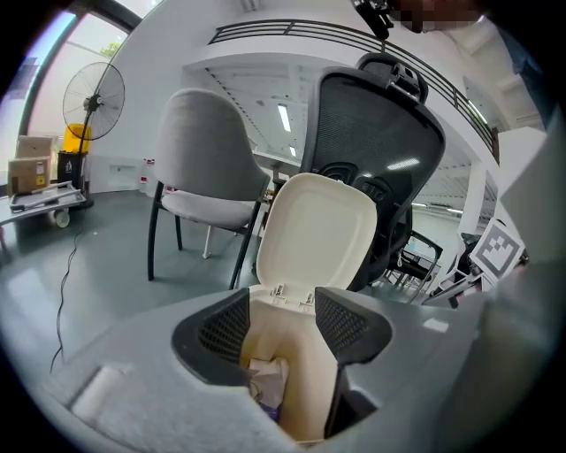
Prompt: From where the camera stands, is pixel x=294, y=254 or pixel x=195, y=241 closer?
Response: pixel x=294, y=254

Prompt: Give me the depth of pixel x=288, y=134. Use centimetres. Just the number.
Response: 433.1

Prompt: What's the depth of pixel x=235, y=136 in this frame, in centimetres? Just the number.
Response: 30.3

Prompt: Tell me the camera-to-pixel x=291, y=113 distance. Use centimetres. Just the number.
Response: 292.0

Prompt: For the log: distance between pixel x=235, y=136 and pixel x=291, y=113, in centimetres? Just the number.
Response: 376.6

